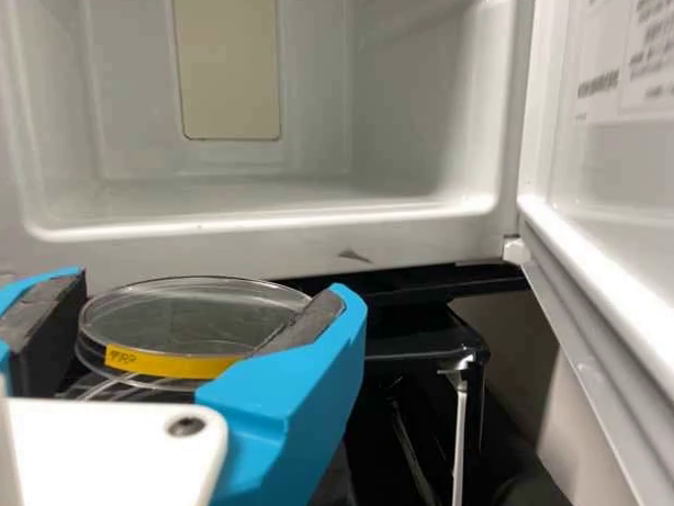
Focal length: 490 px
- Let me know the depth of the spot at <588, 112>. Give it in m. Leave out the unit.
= 0.166
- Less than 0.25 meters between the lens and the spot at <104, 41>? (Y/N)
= N.
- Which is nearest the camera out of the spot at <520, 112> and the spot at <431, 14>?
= spot at <520, 112>
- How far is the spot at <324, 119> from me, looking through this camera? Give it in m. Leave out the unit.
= 0.533
